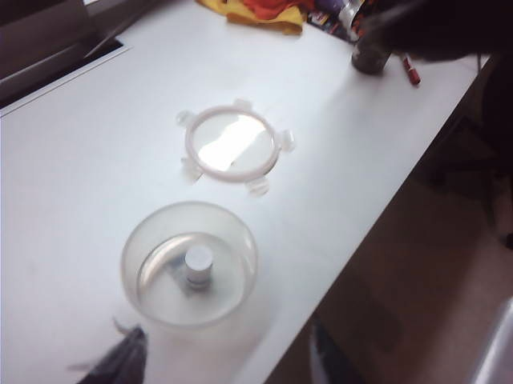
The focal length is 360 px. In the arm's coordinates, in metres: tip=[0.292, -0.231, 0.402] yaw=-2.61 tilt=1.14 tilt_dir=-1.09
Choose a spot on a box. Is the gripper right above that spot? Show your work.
Box: at (131, 256)
Spot straight below the gripper: below the image
Offset right in the image ≈ -0.119 m
Offset up in the image ≈ 0.186 m
Image right, in the arm's axes = (cos(yaw), sin(yaw)) = (cos(-2.61), sin(-2.61)) = (-0.862, -0.507)
Image up, in the arm's axes = (-sin(yaw), cos(yaw)) = (0.507, -0.862)
Move = offset right × image right + offset up × image up = -0.119 × (-0.862, -0.507) + 0.186 × (0.507, -0.862) = (0.197, -0.100) m
Goal = tip + move = (0.292, -0.231) + (0.197, -0.100) = (0.489, -0.331) m
Length of the move = √(0.197² + (-0.100)²) = 0.221 m
Lined up (within 0.02 m)? 0.221 ≥ 0.02, so no
